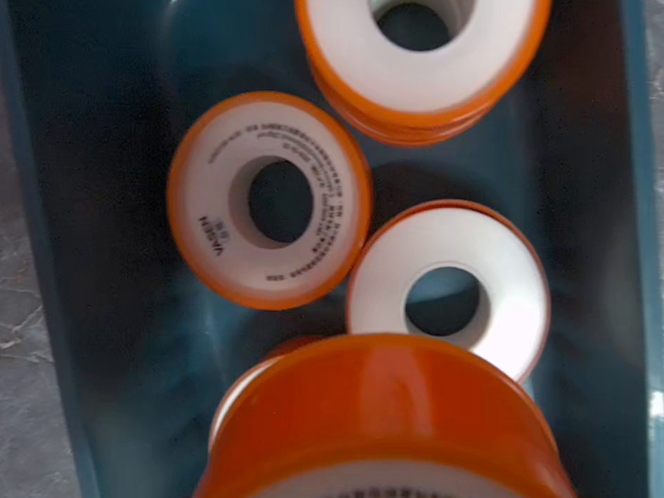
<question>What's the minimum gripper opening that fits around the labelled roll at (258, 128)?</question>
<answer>6.9cm.</answer>
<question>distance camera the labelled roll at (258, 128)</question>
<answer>16.0cm.</answer>
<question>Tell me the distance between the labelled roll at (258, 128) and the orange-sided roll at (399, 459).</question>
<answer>12.8cm.</answer>
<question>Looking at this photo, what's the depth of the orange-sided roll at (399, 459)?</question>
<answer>5.7cm.</answer>
